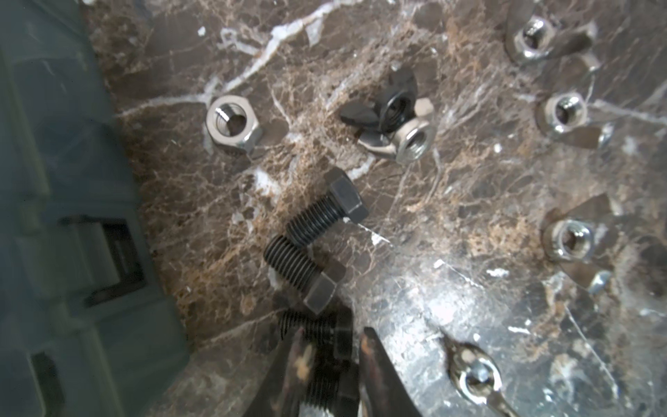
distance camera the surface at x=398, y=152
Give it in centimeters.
10.0cm

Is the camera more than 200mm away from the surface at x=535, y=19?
no

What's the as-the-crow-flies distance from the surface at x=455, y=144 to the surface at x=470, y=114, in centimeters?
1.6cm

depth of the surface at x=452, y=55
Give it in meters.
0.117m

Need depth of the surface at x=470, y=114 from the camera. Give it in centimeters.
11.6cm

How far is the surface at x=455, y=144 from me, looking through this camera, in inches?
4.5in

